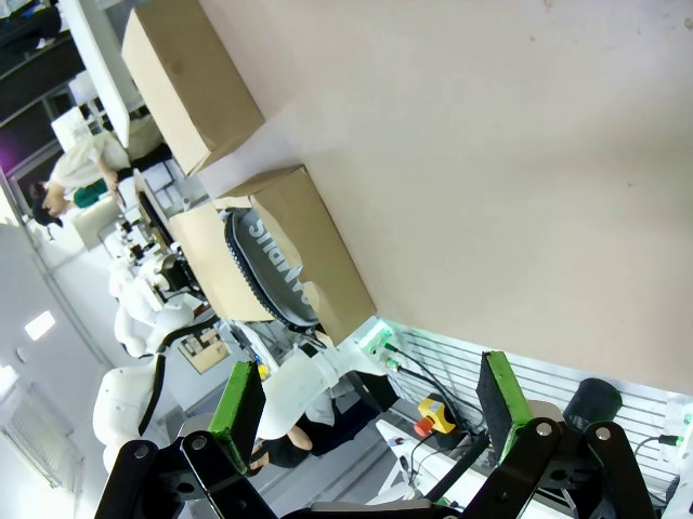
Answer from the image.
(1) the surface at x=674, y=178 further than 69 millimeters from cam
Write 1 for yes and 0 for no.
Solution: 1
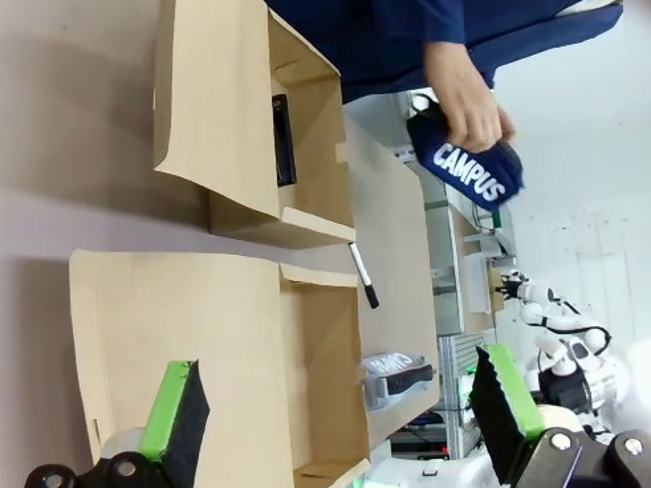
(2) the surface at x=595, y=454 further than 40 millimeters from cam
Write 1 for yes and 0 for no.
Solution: 1
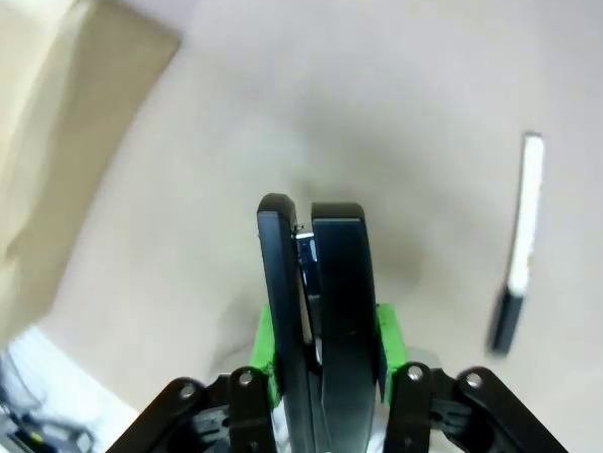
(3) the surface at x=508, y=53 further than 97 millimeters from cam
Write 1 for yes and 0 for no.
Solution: 1
